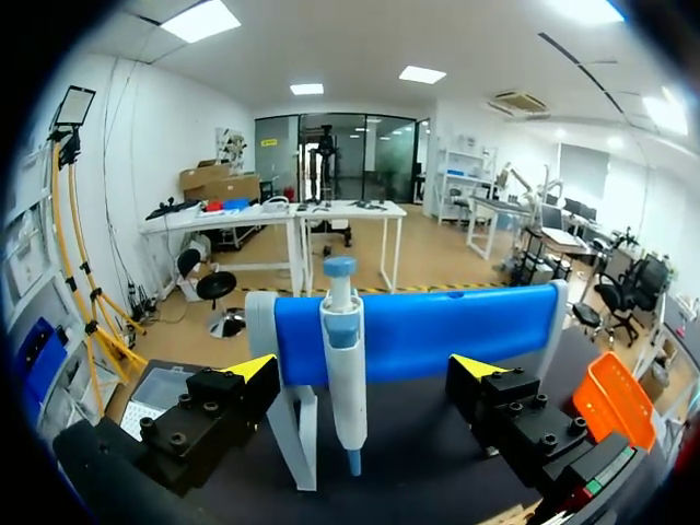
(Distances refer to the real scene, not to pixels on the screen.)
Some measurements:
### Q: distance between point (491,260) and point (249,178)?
Point (249,178) lies at a distance from point (491,260) of about 351 cm.

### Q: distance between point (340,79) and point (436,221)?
Point (436,221) lies at a distance from point (340,79) of about 324 cm.

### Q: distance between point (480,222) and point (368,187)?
Point (368,187) lies at a distance from point (480,222) of about 281 cm.

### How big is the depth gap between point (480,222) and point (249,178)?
The distance from the camera to point (480,222) exceeds that to point (249,178) by 137 cm.

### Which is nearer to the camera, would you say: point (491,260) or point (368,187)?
Comparing point (491,260) with point (368,187), the nearer to the camera is point (491,260).

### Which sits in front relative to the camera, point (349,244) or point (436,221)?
Out of point (349,244) and point (436,221), closest to the camera is point (349,244).

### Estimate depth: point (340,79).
Along the camera's viewing axis, point (340,79) is 292 cm out.

